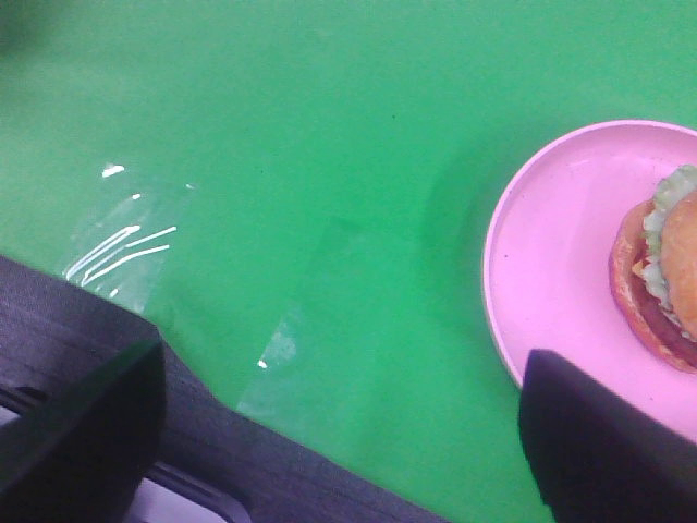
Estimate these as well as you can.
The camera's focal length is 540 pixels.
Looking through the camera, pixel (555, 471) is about 10.3 cm away.
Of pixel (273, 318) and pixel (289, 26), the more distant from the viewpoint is pixel (289, 26).
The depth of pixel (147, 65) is 36.1 cm.
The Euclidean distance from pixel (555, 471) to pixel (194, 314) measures 25.7 cm.
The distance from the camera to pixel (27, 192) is 33.7 cm.
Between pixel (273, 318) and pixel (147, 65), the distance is 18.7 cm.
